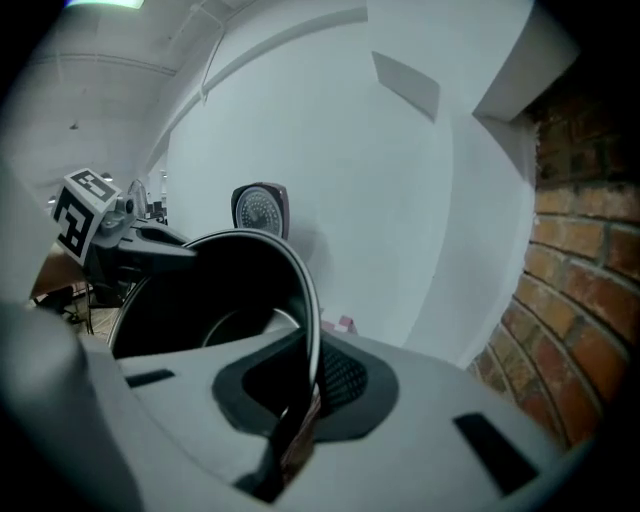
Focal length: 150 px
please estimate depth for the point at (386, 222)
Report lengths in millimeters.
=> around 430 millimeters
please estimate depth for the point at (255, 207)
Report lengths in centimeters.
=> around 48.7 centimeters
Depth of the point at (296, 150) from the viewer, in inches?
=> around 19.9 inches
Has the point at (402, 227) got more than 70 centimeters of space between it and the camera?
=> no
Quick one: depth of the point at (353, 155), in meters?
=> around 0.424 meters
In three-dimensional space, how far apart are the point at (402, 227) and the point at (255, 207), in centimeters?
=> around 47.8 centimeters
